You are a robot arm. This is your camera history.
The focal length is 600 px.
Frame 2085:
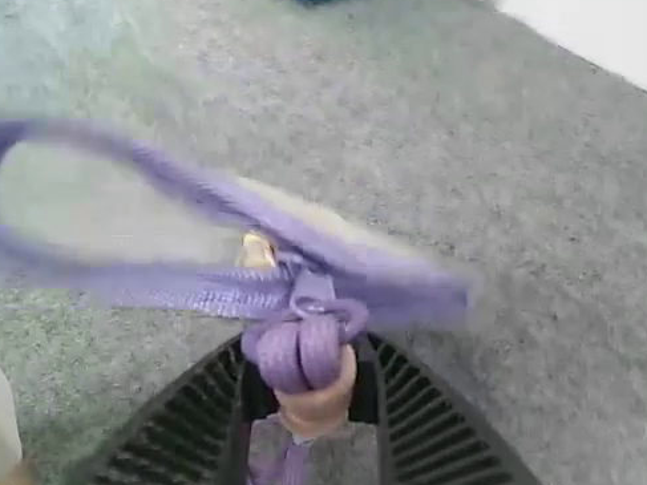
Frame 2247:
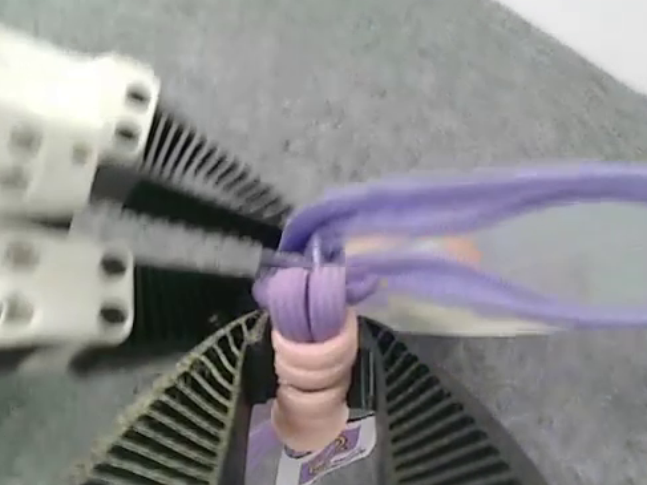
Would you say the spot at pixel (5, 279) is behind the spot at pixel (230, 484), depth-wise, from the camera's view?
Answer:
yes
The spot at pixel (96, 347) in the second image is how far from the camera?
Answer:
The distance from the camera to the spot at pixel (96, 347) in the second image is 125 millimetres.
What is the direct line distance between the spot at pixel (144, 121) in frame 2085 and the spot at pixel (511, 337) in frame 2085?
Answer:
Between the spot at pixel (144, 121) in frame 2085 and the spot at pixel (511, 337) in frame 2085, the distance is 278 millimetres.
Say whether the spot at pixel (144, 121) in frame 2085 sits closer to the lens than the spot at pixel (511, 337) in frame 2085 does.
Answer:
no
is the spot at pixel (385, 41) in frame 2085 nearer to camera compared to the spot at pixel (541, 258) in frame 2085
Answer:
no
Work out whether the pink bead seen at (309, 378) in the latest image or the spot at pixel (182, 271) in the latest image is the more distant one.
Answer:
Between the pink bead seen at (309, 378) in the latest image and the spot at pixel (182, 271) in the latest image, the more distant from the lens is the spot at pixel (182, 271) in the latest image.
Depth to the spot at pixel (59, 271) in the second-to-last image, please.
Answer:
Seen from the camera, the spot at pixel (59, 271) in the second-to-last image lies at a depth of 330 millimetres.
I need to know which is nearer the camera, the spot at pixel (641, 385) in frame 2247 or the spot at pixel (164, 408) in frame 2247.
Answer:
Measured from the camera, the closer of the spot at pixel (641, 385) in frame 2247 and the spot at pixel (164, 408) in frame 2247 is the spot at pixel (164, 408) in frame 2247.
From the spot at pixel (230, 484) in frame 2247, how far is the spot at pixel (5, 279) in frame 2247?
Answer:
distance from the spot at pixel (230, 484) in frame 2247 to the spot at pixel (5, 279) in frame 2247 is roughly 56 millimetres
